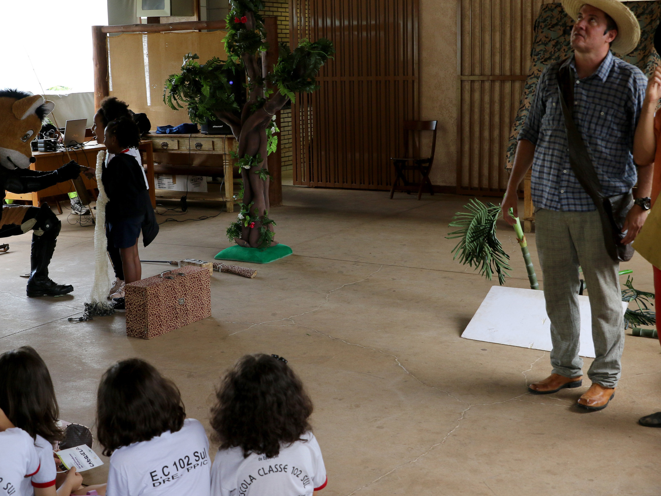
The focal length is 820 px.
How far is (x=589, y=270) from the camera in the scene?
3643 millimetres

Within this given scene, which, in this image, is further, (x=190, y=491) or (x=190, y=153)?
(x=190, y=153)

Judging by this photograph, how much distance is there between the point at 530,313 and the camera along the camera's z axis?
16.3ft

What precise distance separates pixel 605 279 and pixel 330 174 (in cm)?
809

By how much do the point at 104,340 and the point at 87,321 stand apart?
50 centimetres

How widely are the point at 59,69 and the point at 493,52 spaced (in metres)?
5.80

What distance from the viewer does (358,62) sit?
11019mm

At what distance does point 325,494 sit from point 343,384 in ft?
3.67

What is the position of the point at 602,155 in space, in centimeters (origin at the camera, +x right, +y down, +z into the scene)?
(117, -40, 353)

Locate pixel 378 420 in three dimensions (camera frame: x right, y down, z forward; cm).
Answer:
(22, 78, 371)

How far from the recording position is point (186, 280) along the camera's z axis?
517 cm

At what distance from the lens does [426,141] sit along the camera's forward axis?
10843 mm

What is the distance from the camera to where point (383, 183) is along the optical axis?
11140mm

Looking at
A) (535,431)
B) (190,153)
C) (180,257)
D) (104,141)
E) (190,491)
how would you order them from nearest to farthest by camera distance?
(190,491)
(535,431)
(104,141)
(180,257)
(190,153)

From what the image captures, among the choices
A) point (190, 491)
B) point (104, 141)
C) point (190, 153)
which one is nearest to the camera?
point (190, 491)

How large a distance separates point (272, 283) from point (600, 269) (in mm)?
3088

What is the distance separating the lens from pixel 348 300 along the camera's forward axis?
572cm

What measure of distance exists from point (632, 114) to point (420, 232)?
476 cm

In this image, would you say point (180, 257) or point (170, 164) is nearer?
point (180, 257)

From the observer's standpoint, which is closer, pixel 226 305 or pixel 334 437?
pixel 334 437

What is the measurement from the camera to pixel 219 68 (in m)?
6.82

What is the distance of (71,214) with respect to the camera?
9829 mm

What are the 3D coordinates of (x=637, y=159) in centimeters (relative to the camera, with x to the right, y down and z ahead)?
(127, -36, 340)
